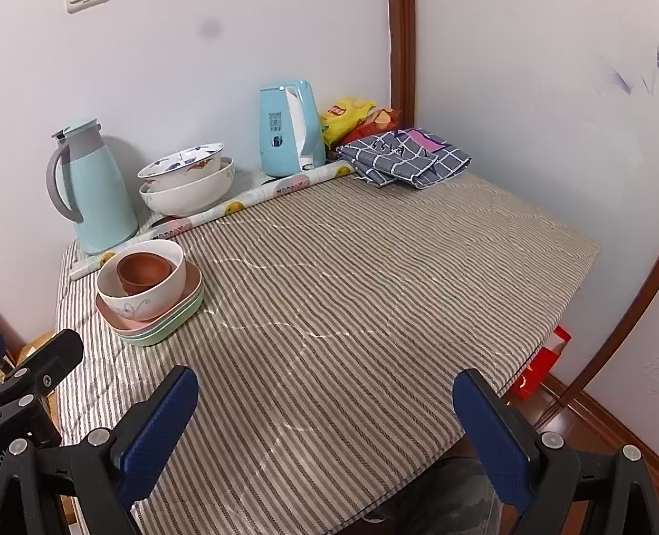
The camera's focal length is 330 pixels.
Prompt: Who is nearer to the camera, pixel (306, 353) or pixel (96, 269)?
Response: Pixel (306, 353) is the nearer one.

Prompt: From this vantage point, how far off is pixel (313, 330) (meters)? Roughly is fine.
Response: Somewhere near 0.36 meters.

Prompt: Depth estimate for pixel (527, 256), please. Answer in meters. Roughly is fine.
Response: Roughly 0.47 meters.

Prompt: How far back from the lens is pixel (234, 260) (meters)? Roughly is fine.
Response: 0.47 meters, roughly.

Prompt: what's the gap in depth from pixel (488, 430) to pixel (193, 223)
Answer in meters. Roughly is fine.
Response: Approximately 0.46 meters.

